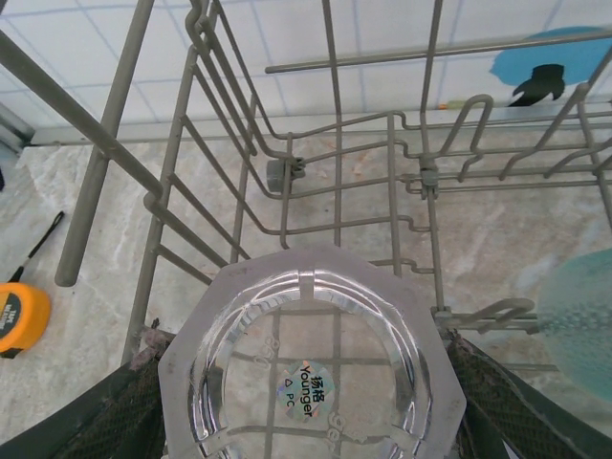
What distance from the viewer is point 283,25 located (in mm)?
297

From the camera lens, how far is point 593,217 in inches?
10.64

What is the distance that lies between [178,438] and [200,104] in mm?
368

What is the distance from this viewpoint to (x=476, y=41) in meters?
0.292

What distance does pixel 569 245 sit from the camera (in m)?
0.266

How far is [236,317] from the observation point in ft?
0.300

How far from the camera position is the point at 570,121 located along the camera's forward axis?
310mm

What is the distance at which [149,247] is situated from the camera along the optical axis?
0.134 metres

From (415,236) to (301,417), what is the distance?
0.210m

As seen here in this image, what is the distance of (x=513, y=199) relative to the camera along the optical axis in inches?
11.31

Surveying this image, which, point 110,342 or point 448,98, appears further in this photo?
point 448,98

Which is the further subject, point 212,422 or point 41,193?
point 41,193

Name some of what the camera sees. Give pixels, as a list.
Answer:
- clear cup (311,363)

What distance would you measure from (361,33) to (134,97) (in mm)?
243

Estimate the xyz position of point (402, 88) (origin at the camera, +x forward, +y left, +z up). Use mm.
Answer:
(338, -88, 129)

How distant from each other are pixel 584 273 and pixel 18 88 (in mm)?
514

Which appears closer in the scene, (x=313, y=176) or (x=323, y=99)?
(x=313, y=176)

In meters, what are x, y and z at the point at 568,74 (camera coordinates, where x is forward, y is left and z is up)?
(0.310, -0.220, 0.131)
